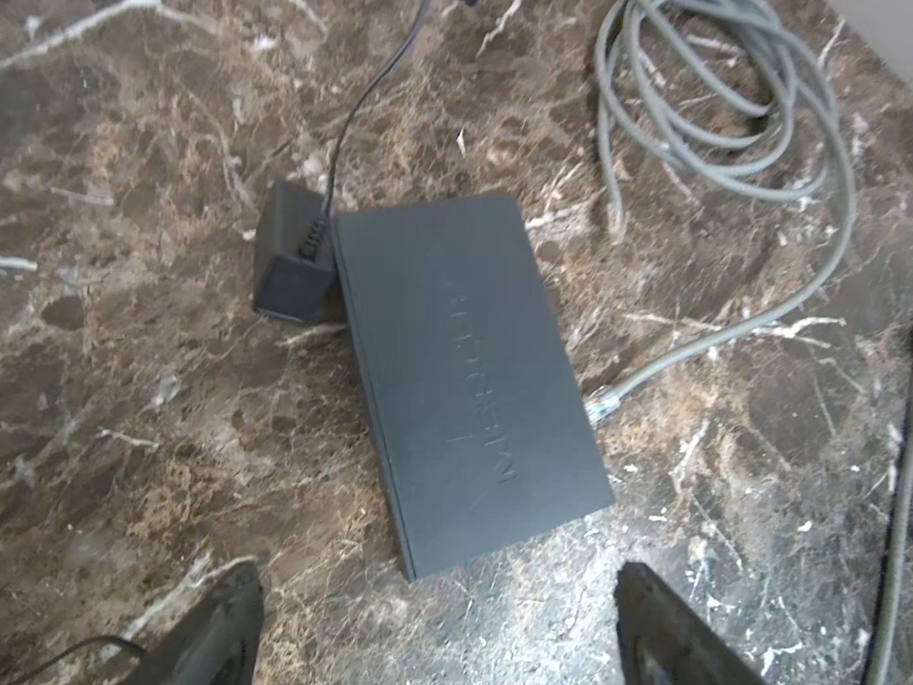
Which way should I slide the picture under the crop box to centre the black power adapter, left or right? right
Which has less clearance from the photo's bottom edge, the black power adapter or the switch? the switch
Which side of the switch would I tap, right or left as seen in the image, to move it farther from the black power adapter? left
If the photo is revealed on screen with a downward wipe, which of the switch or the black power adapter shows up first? the black power adapter
